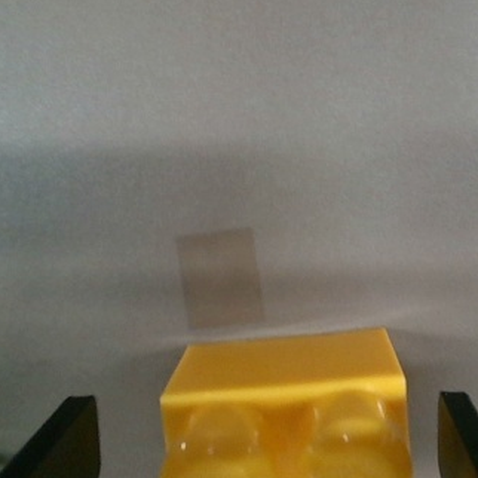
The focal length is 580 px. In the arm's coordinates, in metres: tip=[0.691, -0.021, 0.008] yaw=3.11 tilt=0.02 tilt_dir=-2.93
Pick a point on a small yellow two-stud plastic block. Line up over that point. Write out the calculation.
Small yellow two-stud plastic block: pixel (290, 440)
Where the gripper would land: (271, 405)
Offset right in the image ≈ 0.005 m
Offset up in the image ≈ 0.001 m
Image right, in the arm's axes = (cos(yaw), sin(yaw)) = (cos(3.11), sin(3.11)) = (-1.000, 0.032)
Image up, in the arm's axes = (-sin(yaw), cos(yaw)) = (-0.032, -1.000)
Move = offset right * image right + offset up * image up = 0.005 * (-1.000, 0.032) + 0.001 * (-0.032, -1.000) = (-0.005, -0.001) m
Goal = tip + move = (0.691, -0.021) + (-0.005, -0.001) = (0.686, -0.022) m
Length of the move = sqrt((-0.005)^2 + (-0.001)^2) = 0.005 m
Lined up already (within 0.02 m)? 0.005 < 0.02, so yes
